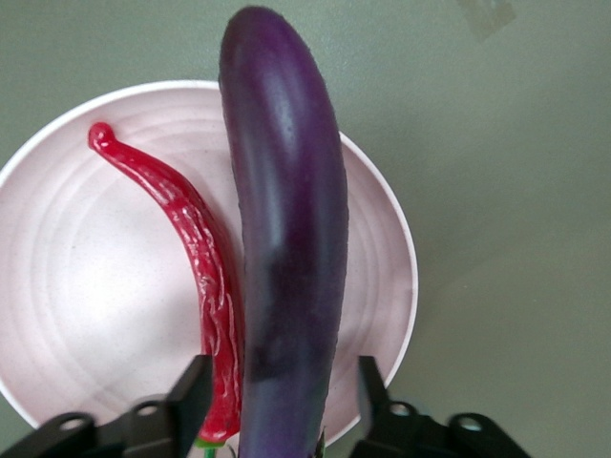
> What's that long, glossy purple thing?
An eggplant
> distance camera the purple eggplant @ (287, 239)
That's 119 millimeters.
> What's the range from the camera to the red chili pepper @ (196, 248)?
Roughly 166 millimeters.
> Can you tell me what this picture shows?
A purple eggplant and a red chili pepper lie on a pale pink plate on a grey-green surface, with black gripper jaws at the bottom edge.
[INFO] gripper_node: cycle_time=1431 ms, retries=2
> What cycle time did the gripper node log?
1431 ms
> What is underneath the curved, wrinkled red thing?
A pale pink plate is underneath it.
